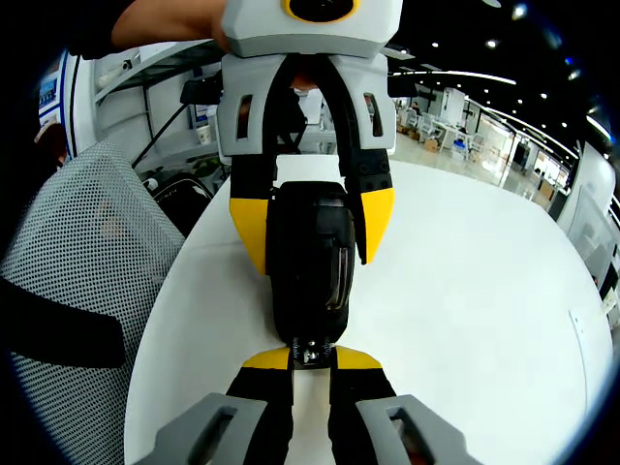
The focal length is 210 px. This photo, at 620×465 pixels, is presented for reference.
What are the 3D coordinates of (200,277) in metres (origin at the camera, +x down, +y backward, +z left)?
(0.029, -0.173, 0.106)

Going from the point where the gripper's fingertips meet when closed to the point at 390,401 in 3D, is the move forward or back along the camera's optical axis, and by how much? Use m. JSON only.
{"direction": "back", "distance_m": 0.074}

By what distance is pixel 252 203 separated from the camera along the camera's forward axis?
0.10 m

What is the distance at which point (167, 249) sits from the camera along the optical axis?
0.660ft

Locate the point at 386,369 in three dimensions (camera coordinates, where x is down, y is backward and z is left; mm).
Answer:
(85, -117, -51)

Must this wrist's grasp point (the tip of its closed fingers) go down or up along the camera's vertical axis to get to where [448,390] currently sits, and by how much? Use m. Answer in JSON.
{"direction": "down", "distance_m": 0.044}

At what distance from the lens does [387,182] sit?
3.99 inches

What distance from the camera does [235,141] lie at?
8.5cm

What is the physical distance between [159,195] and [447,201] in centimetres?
89.0

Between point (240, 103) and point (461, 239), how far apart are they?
0.903 ft

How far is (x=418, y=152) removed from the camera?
307.2cm

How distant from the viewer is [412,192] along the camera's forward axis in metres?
0.30

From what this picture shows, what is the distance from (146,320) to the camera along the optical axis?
0.502ft

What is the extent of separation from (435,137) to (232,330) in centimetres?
476.3

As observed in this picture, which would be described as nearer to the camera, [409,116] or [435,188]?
[435,188]

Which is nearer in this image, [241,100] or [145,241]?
[241,100]

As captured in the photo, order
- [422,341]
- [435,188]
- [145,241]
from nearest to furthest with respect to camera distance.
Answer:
1. [422,341]
2. [145,241]
3. [435,188]

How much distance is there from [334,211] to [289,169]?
0.32 metres

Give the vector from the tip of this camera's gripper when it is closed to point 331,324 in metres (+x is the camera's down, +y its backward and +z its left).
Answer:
(-0.018, 0.014, -0.007)

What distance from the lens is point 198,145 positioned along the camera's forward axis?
2.930 feet

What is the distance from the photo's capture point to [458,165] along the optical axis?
2906 millimetres

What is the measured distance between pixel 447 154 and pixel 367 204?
465.7 centimetres

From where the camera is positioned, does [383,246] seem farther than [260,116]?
Yes

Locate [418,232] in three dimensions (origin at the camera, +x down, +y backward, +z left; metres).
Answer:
(-0.016, -0.222, -0.127)

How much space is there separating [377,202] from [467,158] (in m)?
5.09

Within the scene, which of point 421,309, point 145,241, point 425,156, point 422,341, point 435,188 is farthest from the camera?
point 425,156

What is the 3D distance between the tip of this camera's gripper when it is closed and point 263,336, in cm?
4.1
